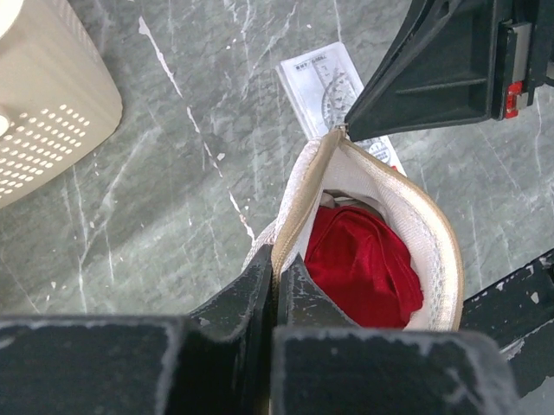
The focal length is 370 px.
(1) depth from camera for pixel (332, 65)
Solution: Depth: 41cm.
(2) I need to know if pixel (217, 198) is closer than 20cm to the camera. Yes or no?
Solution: No
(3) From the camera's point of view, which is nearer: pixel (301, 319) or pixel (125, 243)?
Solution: Pixel (301, 319), by the look of it.
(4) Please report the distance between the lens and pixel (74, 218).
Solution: Looks like 38cm.
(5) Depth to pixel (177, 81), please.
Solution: I'd say 40cm.
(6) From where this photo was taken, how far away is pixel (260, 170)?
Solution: Roughly 39cm from the viewpoint.
